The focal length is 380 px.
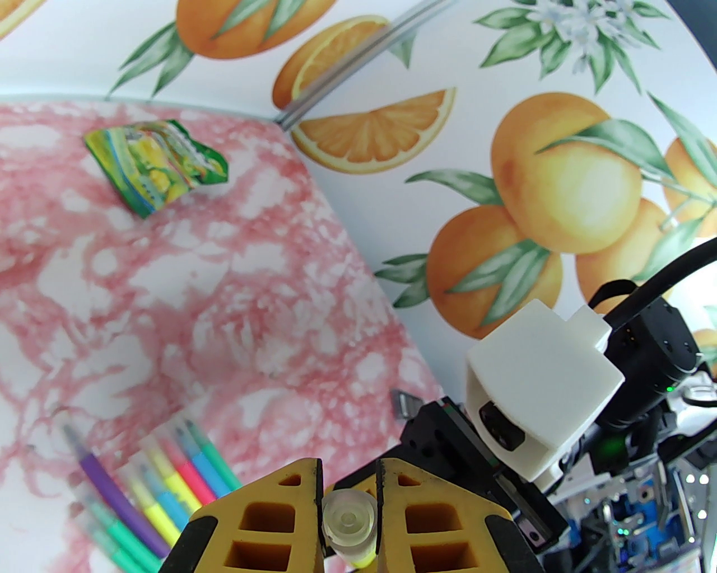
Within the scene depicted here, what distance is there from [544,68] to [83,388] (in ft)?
2.644

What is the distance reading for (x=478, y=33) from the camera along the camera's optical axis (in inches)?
22.23

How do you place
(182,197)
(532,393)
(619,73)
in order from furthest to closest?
(619,73) > (182,197) > (532,393)

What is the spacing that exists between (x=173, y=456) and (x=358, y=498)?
0.236 m

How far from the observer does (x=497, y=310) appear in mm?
695

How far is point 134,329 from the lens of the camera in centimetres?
28.6

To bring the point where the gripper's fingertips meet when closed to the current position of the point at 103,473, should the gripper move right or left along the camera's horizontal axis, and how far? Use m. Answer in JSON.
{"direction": "left", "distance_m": 0.165}

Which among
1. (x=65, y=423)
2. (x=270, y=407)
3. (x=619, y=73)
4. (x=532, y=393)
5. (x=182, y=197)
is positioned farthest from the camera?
(x=619, y=73)

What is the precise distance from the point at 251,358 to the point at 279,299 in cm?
10.3

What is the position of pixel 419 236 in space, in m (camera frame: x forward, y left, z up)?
(0.722, -0.139, 0.100)

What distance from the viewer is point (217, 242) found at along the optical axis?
423 mm

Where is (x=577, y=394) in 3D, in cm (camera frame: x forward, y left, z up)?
(8.1, -5.9, -2.7)

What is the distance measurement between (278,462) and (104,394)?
18.0 cm

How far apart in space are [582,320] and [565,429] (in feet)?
0.112

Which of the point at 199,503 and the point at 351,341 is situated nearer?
the point at 199,503

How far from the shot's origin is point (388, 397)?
545mm

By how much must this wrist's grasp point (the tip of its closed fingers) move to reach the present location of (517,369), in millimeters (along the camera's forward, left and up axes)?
(1, -50, 24)

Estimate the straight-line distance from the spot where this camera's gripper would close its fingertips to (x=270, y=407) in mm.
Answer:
296

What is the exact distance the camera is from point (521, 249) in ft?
2.128

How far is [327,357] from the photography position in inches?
19.00

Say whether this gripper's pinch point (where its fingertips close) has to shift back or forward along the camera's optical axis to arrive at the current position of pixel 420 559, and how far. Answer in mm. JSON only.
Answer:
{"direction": "back", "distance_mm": 42}

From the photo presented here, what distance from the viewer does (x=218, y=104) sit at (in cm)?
57.9

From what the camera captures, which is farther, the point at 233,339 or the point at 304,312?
the point at 304,312

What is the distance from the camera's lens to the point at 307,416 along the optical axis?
1.320 feet

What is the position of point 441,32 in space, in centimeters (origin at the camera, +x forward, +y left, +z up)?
(59.3, -18.2, 50.0)

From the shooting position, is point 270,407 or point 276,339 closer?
point 270,407

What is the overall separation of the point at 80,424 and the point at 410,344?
579 mm
